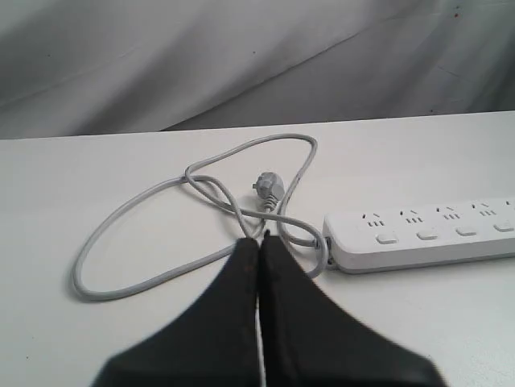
I need the approach-axis distance from the fingertips to the power strip seen at [422, 237].
Options: 105.6cm | 10.8cm | 49.5cm | 23.2cm
23.2cm
Need the left-right offset of the power strip seen at [422, 237] wrt the fingertips.
Options: left: 15.6cm | right: 15.6cm
right: 15.6cm
